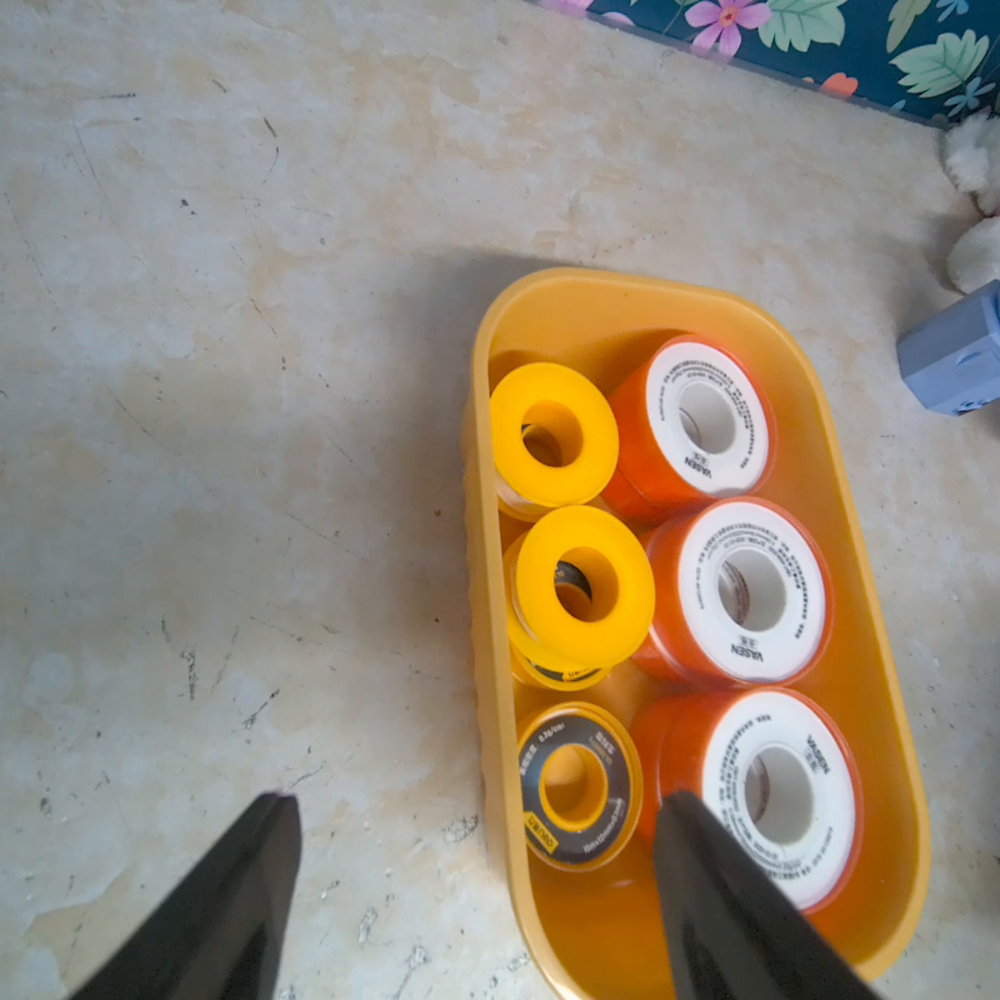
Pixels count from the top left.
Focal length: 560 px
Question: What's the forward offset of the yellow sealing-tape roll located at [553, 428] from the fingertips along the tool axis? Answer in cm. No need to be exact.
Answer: About 16 cm along the axis.

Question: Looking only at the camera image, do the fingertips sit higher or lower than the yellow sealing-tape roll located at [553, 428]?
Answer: The fingertips are lower in the camera image.

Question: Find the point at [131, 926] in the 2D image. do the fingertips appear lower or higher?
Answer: The fingertips are higher in the 2D image.

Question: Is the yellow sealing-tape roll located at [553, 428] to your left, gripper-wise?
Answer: No

